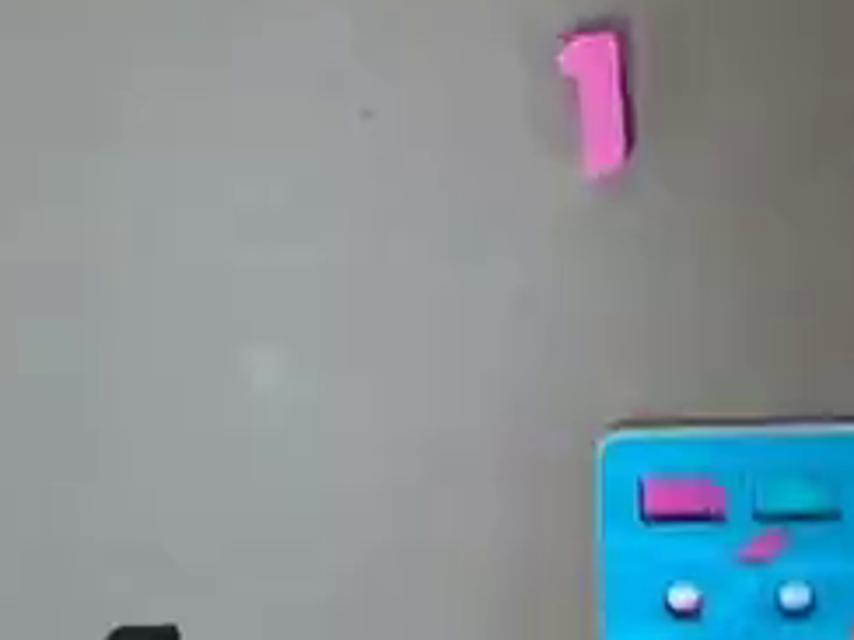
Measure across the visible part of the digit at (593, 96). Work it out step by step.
Actual span ≈ 3.9 cm
Opposite edges: (589, 29), (599, 176)
Apparent span = √((599 - 589)² + (176 - 29)²) = 147 px
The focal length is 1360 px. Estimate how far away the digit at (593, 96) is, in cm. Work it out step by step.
Depth = focal length · actual span / apparent span = 1360 · 3.9 / 147 = 36.1 cm
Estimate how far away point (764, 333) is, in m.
0.39
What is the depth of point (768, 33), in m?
0.37
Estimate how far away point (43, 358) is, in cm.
39.4
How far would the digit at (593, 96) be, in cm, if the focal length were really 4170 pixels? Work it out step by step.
Depth = focal length · actual span / apparent span = 4170 · 3.9 / 147 = 110.6 cm
